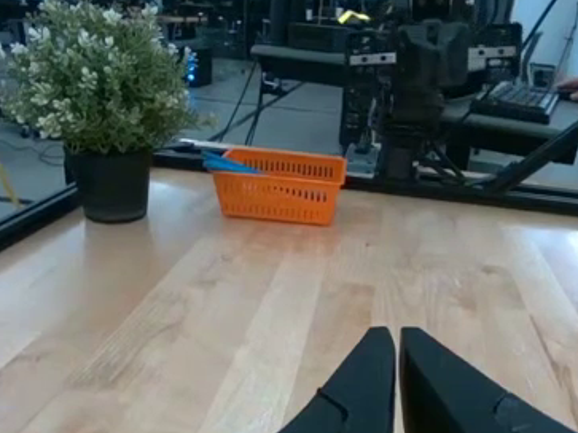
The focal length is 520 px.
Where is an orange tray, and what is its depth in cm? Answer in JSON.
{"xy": [289, 195], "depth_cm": 58.5}
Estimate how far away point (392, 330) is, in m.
0.420
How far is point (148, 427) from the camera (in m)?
0.301
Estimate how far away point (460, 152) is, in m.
1.058
